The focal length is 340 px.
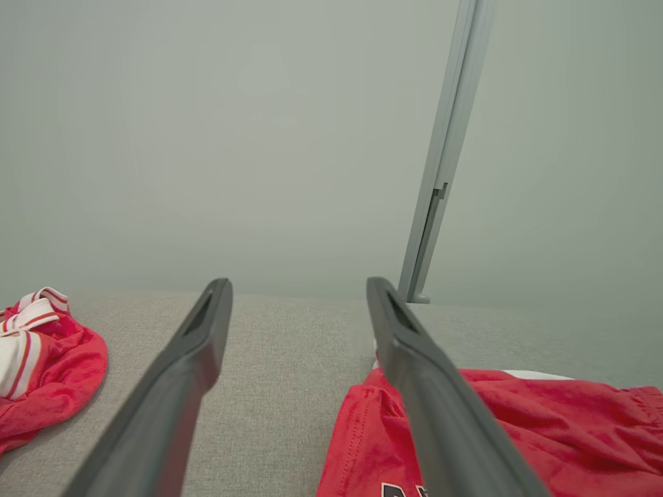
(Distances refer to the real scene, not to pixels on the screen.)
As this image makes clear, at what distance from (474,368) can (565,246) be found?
619 millimetres

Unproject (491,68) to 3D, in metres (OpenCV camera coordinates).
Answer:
(0.295, -0.333, 0.652)

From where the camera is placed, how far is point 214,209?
2.138 ft

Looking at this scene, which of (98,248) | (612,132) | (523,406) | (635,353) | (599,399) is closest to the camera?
(523,406)

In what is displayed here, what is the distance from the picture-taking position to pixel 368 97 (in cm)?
63.1

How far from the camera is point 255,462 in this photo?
0.217 meters

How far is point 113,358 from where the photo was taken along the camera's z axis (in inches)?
11.37

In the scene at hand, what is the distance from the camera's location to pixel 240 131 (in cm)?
61.3

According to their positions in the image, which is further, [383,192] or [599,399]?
[383,192]

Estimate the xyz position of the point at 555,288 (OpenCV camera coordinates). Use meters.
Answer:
(0.544, 0.099, 0.846)

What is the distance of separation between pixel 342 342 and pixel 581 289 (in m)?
0.777

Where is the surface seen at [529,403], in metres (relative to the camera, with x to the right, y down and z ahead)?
(0.137, 0.108, 0.236)

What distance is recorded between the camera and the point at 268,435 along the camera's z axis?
0.237 m

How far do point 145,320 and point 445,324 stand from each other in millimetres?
356

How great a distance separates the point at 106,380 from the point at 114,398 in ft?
0.080

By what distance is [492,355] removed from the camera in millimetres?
373

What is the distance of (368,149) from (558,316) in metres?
0.422

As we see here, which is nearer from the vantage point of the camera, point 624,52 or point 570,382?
point 570,382

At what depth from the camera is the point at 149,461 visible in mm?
54

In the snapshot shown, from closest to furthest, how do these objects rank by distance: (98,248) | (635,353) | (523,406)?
(523,406) → (635,353) → (98,248)

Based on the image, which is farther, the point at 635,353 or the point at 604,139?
the point at 604,139

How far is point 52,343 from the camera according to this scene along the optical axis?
0.823ft

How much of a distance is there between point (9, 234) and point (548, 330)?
0.940 metres
